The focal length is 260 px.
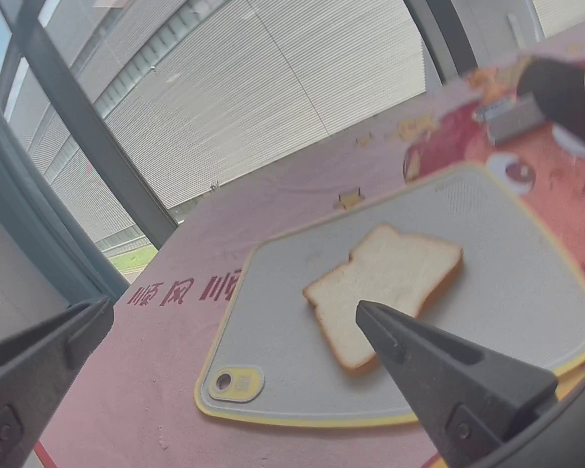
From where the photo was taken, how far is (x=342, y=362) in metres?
0.127

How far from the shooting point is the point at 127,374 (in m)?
0.207

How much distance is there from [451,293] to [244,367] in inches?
4.89

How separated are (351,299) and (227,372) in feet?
0.297

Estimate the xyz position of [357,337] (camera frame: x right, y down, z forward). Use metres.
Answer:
(0.033, 0.052, 0.133)

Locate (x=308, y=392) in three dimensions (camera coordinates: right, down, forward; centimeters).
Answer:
(1.1, 8.1, 13.0)

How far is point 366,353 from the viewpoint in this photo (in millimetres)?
124

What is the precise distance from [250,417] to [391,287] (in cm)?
10.2

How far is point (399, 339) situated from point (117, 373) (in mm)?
256

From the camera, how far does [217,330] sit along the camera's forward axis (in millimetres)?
209

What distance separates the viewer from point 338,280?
16.7 centimetres

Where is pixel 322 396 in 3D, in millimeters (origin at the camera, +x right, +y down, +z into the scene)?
(17, 81, 126)

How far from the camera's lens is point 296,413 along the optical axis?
12.5 centimetres

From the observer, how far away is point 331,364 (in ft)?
0.449

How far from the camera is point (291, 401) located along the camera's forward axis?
13.1 cm

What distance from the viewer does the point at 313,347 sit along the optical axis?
150mm
